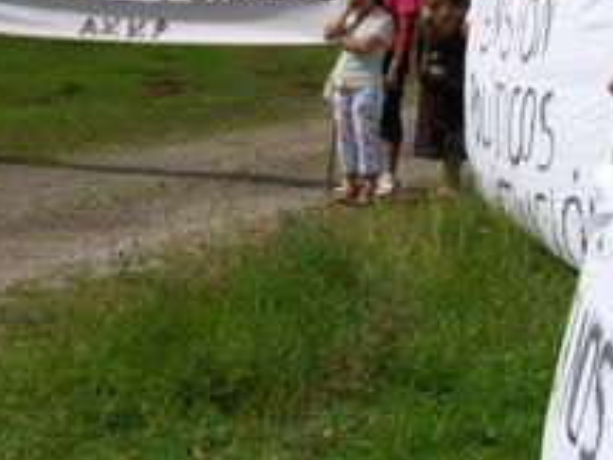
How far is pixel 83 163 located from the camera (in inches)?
620

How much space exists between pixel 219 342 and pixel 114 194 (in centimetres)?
652

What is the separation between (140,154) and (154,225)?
4266 millimetres

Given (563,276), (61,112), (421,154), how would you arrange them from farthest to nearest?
(61,112) → (421,154) → (563,276)

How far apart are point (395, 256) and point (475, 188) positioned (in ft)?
9.49

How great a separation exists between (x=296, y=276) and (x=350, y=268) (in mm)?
401

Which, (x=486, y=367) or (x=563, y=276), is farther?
(x=563, y=276)

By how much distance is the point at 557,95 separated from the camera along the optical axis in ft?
33.0

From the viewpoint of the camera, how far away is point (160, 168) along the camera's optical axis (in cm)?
1551

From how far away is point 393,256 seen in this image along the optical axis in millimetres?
8903

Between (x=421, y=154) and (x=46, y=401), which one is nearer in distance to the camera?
(x=46, y=401)

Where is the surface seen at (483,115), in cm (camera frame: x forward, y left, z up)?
(1144, -104, 67)

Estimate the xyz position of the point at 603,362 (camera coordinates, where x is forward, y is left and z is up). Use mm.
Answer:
(4531, -689, -307)

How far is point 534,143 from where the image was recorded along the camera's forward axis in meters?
10.2

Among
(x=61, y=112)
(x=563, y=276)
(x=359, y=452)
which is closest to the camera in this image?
(x=359, y=452)

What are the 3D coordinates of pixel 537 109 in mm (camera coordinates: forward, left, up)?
(10323, -1226, 639)

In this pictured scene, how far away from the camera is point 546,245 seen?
9815 mm

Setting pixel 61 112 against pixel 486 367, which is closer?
pixel 486 367

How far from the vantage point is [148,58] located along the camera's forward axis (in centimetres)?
3021

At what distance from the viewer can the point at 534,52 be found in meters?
10.6

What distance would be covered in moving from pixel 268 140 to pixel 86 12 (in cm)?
307

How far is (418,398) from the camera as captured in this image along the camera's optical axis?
23.2ft

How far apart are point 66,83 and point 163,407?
18.4m
